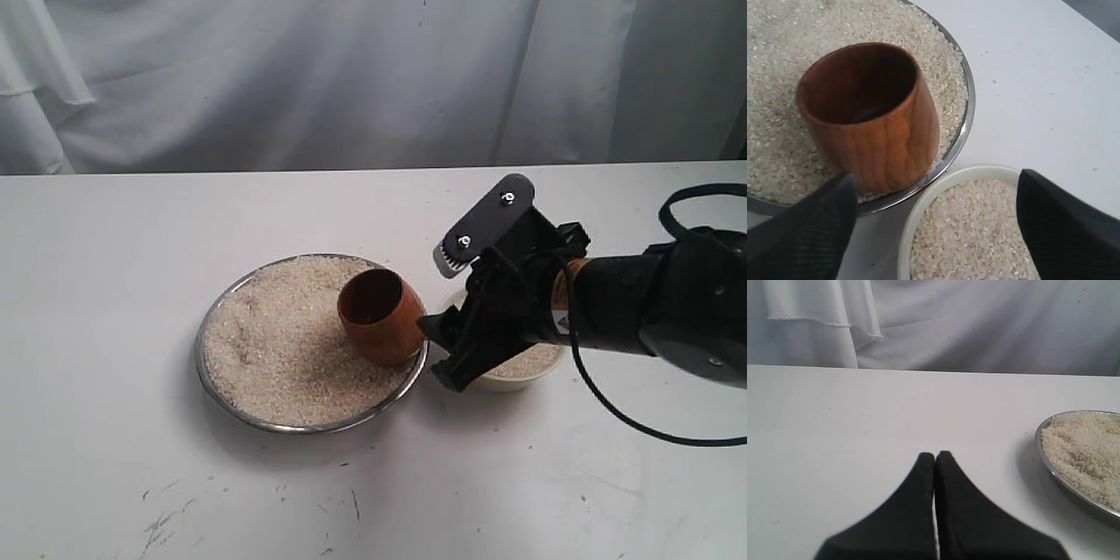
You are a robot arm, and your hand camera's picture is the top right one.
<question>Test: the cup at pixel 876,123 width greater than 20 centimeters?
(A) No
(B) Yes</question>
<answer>A</answer>
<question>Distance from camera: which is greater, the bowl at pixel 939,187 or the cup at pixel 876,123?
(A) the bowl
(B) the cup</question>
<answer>A</answer>
